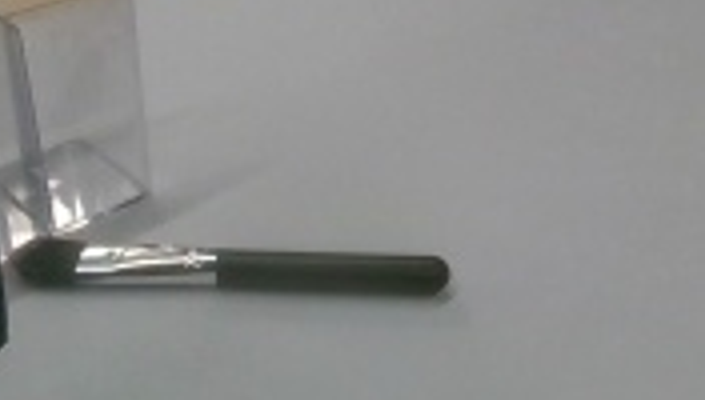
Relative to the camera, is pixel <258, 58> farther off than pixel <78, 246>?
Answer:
Yes
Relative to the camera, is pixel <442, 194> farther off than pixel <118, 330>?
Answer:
Yes
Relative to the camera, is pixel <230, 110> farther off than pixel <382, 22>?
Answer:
No
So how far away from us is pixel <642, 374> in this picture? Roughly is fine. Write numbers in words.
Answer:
Twenty-six centimetres
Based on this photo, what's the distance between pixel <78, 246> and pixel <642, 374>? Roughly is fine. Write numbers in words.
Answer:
Eighteen centimetres
